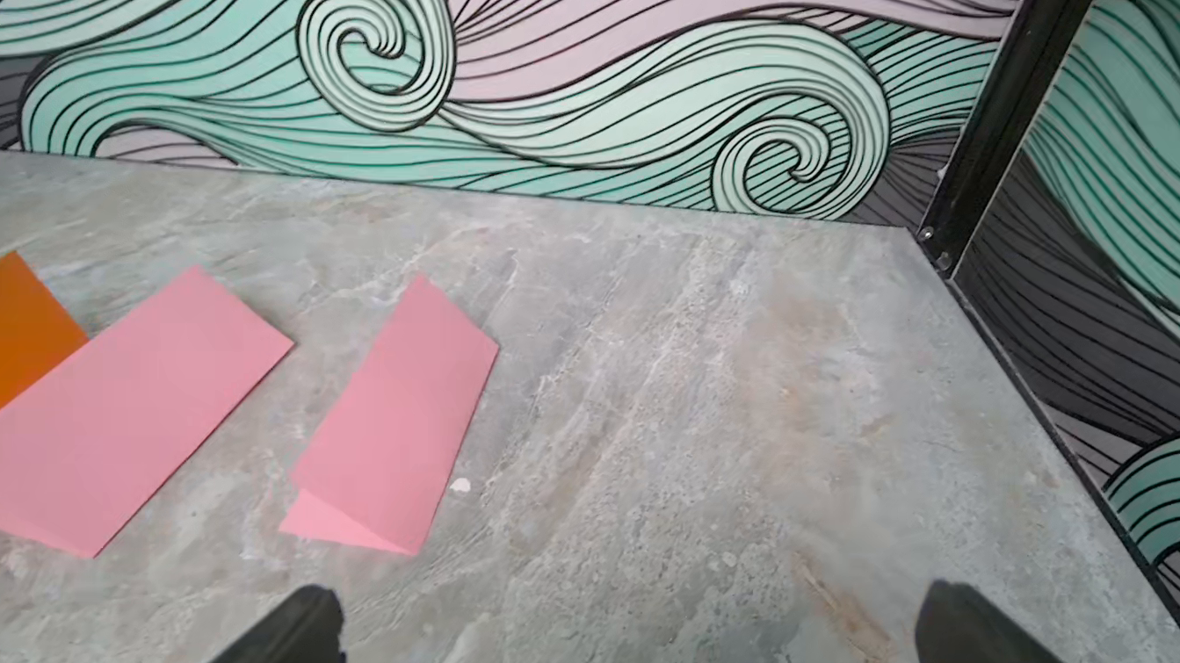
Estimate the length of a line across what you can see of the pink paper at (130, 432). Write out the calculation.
Physical size ≈ 7.0 cm
Opposite edges: (71, 355), (166, 479)
Size in the image = sqrt((166 - 71)^2 + (479 - 355)^2) = 156 px
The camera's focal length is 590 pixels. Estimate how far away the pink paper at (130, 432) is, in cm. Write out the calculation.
Distance from the camera = focal length * physical size / size in the image = 590 * 7.0 / 156 = 26.5 cm
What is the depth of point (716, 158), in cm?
50.6
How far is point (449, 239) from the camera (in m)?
0.42
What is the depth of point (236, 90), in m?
0.46
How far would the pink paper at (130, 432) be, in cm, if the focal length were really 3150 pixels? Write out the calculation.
Distance from the camera = focal length * physical size / size in the image = 3150 * 7.0 / 156 = 141.3 cm
